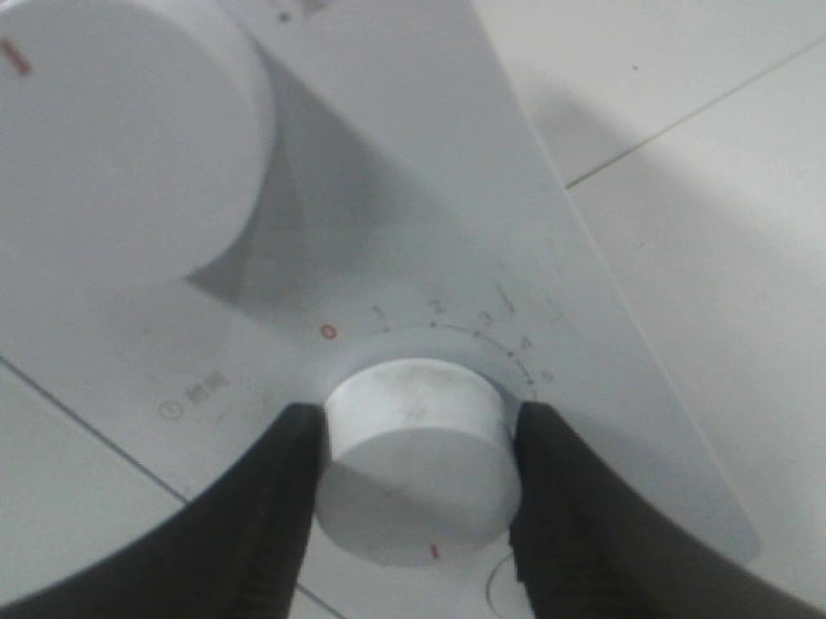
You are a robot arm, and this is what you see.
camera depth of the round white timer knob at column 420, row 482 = 0.105 m.
